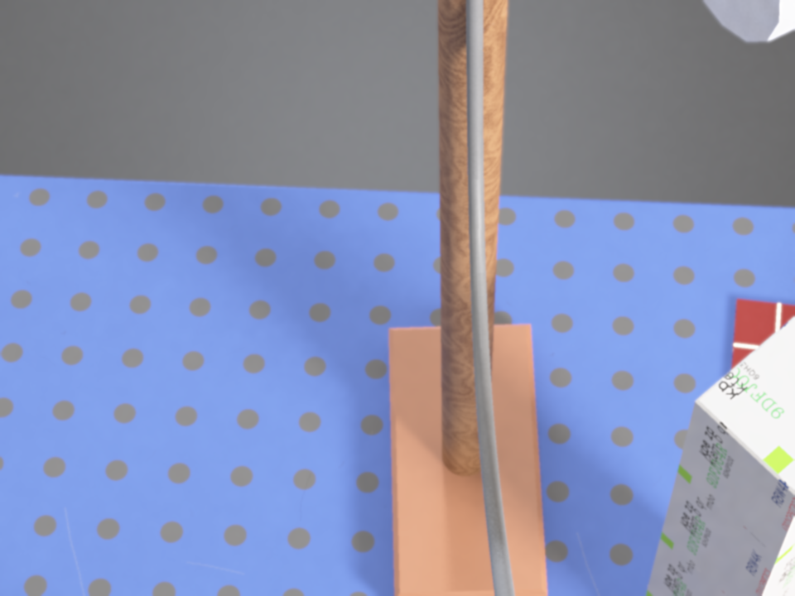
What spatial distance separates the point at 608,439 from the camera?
2.492 feet

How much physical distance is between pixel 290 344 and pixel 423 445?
0.076m

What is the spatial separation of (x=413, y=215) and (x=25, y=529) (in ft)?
0.665

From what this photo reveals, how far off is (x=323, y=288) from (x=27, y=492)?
0.143m

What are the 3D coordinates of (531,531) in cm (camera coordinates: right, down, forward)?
(5.0, 8.6, 72.6)

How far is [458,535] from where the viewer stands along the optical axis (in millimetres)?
726

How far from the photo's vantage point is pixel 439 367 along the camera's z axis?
75.9 cm

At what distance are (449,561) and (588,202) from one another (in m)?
0.175

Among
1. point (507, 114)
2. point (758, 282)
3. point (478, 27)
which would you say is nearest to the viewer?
point (478, 27)

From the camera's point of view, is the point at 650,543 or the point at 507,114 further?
the point at 507,114

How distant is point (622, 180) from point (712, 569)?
1.313 m

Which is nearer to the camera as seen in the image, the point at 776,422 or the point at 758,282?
the point at 776,422

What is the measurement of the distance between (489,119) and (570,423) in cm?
25.7

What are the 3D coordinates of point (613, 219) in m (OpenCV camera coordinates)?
(0.089, -0.032, 0.807)

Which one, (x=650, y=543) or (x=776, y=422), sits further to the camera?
(x=650, y=543)

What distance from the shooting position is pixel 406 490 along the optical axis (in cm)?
73.5

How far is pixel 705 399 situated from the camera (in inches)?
21.38

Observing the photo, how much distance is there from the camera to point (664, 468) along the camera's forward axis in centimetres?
75.3

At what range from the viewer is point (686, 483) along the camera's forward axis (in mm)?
586

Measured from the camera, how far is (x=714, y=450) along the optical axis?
0.554 metres

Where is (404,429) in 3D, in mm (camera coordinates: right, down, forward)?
(3, 50, 747)

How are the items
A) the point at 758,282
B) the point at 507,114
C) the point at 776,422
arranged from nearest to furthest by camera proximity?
1. the point at 776,422
2. the point at 758,282
3. the point at 507,114

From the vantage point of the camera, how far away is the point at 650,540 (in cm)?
73.9
